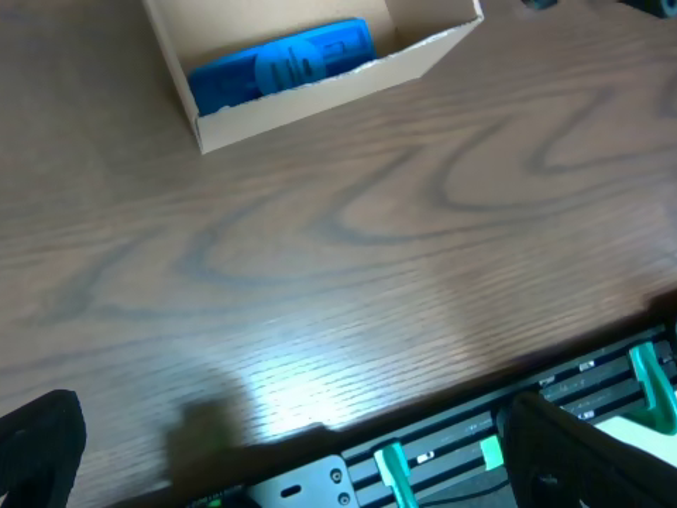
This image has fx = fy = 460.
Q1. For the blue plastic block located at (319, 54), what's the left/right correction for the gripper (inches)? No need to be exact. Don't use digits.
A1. one inch to the right

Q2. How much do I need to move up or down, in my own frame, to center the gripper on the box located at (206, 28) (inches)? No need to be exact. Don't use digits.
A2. three inches up

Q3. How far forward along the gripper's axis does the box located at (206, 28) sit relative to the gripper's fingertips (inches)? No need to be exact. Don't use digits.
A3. thirteen inches

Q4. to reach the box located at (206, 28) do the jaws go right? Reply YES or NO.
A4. NO

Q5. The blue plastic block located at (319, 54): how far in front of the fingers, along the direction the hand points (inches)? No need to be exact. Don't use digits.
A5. twelve inches

